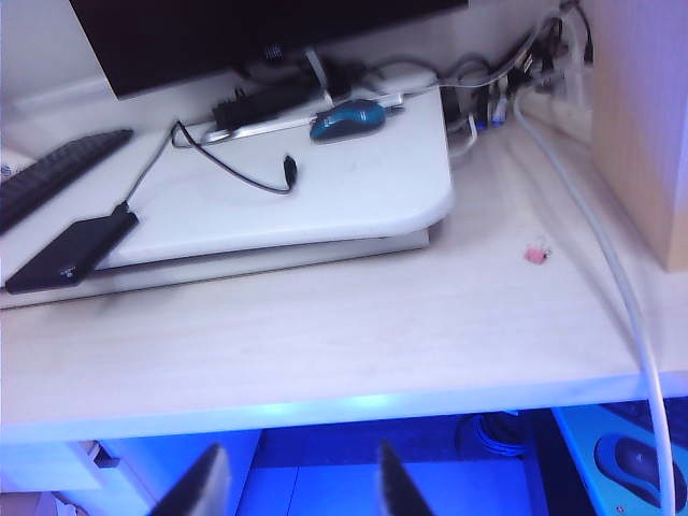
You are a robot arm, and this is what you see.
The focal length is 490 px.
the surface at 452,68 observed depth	30.1 inches
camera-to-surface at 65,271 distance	17.5 inches
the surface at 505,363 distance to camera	12.8 inches
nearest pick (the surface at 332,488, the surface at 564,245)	The surface at 564,245
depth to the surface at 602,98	17.8 inches
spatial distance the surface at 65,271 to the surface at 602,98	20.3 inches
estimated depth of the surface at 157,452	33.1 inches
